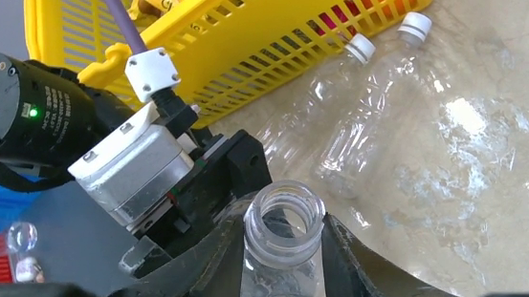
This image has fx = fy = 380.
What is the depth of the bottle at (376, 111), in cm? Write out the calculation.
Real size ≈ 22.5 cm
Opposite edges: (331, 192), (428, 19)
Apparent size = sqrt((428 - 331)^2 + (192 - 19)^2) = 198 px
Depth = focal length * real size / apparent size = 380 * 22.5 / 198 = 43.2 cm
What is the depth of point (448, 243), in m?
0.396
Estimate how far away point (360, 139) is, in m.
0.463
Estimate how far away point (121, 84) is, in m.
0.397
